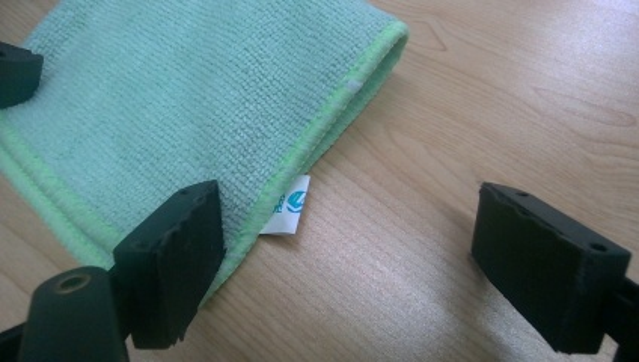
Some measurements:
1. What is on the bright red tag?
The tag isn't red; it is white with teal printing on it.
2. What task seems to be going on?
The gripper seems to be handling or folding a cloth, though the exact step isn't clear.
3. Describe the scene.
A folded, pale green textured cloth lies on a light wood-grain surface, with a small white label sticking out from its edge. Black gripper fingers are at the lower left and right, and another black object shows at the left edge.
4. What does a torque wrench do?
It tightens a bolt or nut to a chosen torque.
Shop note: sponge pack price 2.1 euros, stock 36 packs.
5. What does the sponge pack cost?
2.1 euros
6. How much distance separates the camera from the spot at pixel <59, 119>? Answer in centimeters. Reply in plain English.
I'd say 11.0 cm.
